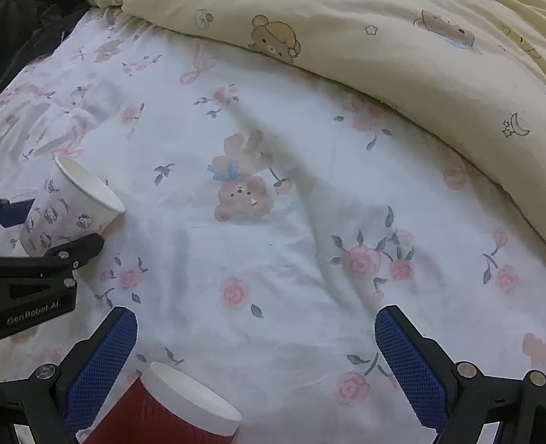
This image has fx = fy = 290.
- closer one (the spot at pixel 485,363, the spot at pixel 404,78): the spot at pixel 485,363
- the spot at pixel 303,213 distance from viewpoint: 194 millimetres
- line length the spot at pixel 396,178 to the bed sheet at 267,252: 101 millimetres
- lens-to-spot at pixel 281,379 distance: 158 millimetres
- depth reading for the bed sheet at 267,252: 192 millimetres
